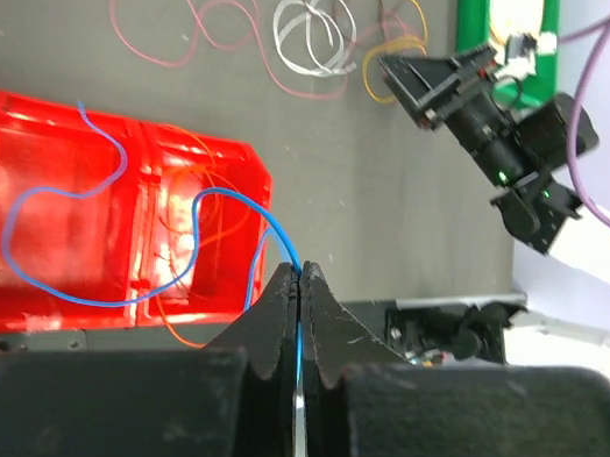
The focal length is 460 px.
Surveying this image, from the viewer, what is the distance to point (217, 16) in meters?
0.491

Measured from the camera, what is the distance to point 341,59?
60.4cm

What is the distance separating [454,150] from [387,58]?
29.6cm

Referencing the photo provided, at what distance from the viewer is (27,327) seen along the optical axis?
12.85 inches

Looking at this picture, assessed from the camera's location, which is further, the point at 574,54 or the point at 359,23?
the point at 574,54

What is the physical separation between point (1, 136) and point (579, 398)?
17.52 inches

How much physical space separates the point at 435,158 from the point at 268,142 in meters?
0.322

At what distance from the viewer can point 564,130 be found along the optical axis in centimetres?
45.3

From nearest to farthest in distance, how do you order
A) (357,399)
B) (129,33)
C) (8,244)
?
(357,399) → (8,244) → (129,33)

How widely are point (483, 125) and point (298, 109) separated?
0.220 meters

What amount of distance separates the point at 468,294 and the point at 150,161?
627 millimetres

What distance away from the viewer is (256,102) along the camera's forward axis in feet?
1.731

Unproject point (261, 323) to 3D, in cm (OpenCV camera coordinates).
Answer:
(-0.9, 1.9, 9.3)

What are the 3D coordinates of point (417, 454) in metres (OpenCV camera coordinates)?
(0.007, 0.015, 0.030)

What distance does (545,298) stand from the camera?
35.52 inches

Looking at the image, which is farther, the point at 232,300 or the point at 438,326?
the point at 438,326

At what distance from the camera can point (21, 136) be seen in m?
0.380

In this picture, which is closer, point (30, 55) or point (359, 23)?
point (30, 55)

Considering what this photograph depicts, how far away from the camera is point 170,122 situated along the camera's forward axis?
465 mm

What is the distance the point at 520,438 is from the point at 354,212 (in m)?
0.604

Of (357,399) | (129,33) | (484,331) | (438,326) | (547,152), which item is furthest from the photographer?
(438,326)

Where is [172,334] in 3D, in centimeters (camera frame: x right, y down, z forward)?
(-13.6, 10.9, 47.0)

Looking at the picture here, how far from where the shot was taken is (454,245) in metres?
0.778
